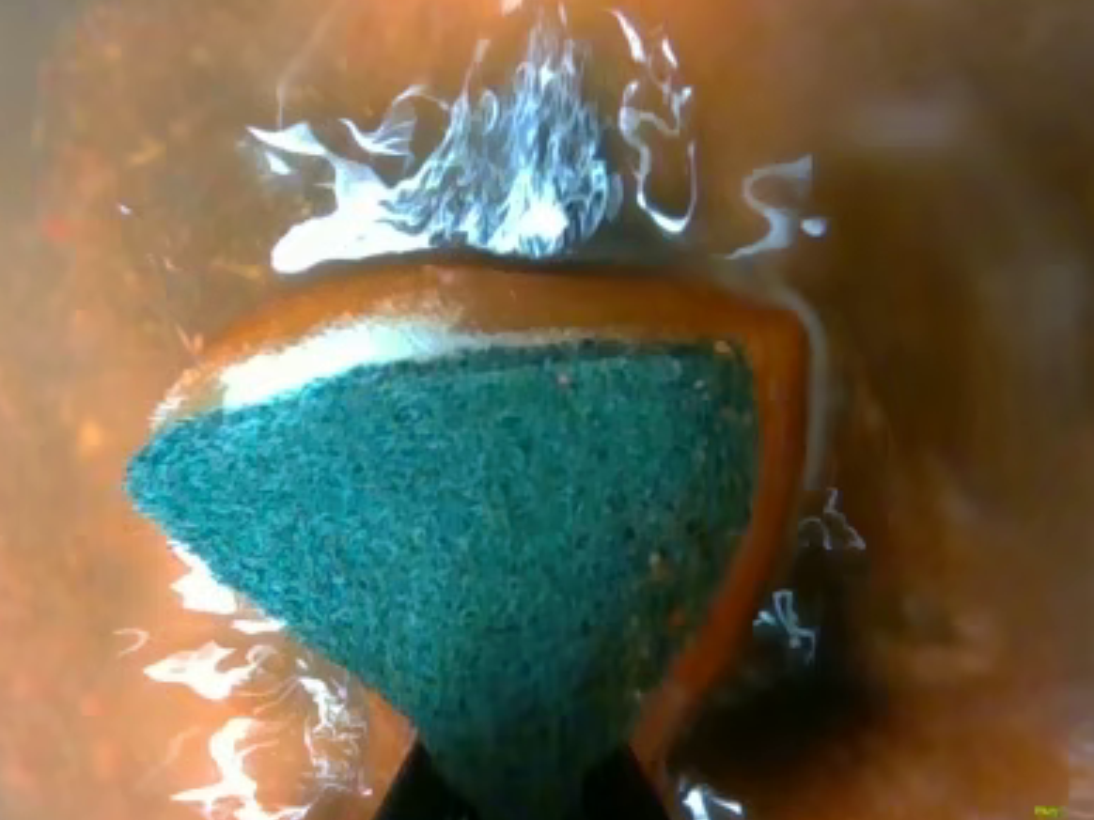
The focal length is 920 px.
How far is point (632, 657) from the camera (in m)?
0.07
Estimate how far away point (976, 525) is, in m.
0.08
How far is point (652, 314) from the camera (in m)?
0.08
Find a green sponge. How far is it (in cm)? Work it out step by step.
Pixel: (475, 505)
Endpoints: (336, 660), (646, 344)
Span in the image = √((646 - 336)² + (660 - 344)²) = 443 px
Actual span ≈ 3.7 cm
Depth = focal length × actual span / span in the image = 920 × 3.7 / 443 = 7.7 cm
